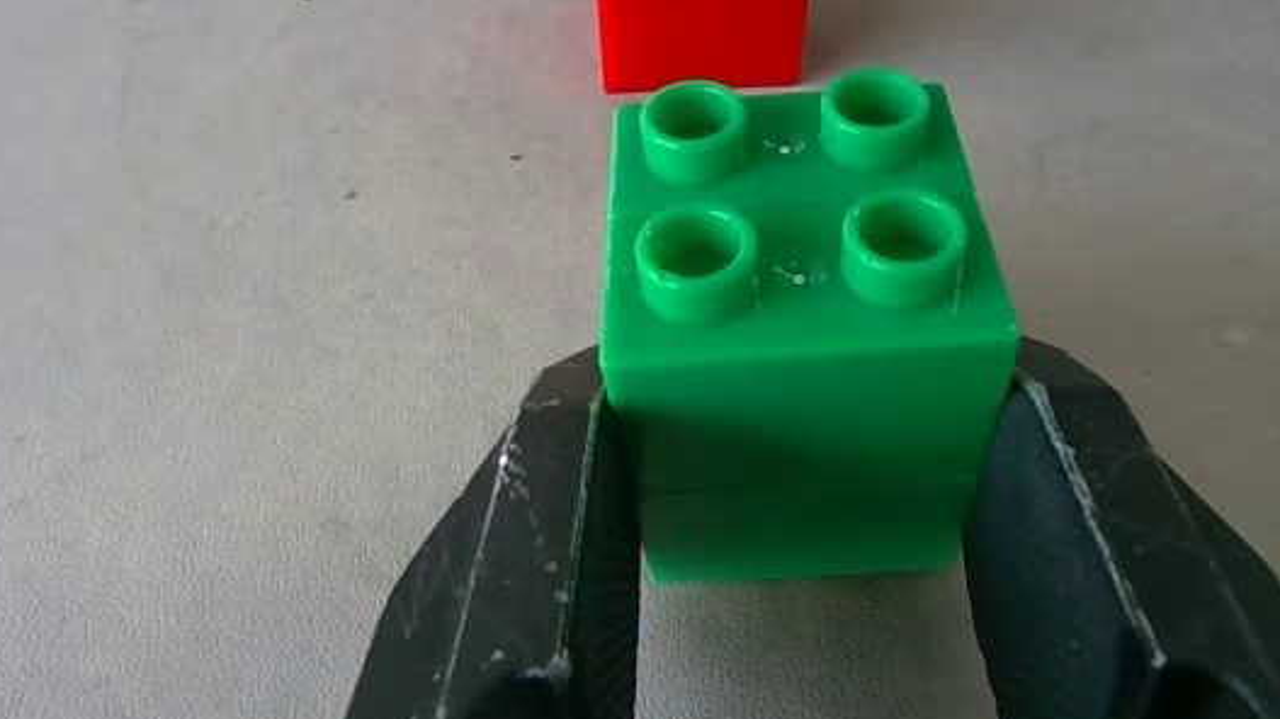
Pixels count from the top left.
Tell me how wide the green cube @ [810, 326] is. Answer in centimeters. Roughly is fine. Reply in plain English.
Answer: Edge to edge, the green cube @ [810, 326] spans 3 centimeters.
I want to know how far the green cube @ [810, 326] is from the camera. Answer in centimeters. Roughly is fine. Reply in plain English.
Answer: The distance from the camera to the green cube @ [810, 326] is 8 centimeters.
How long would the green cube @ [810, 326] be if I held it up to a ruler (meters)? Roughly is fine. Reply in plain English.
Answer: Judging from the image, the green cube @ [810, 326] is about 0.05 meters long.
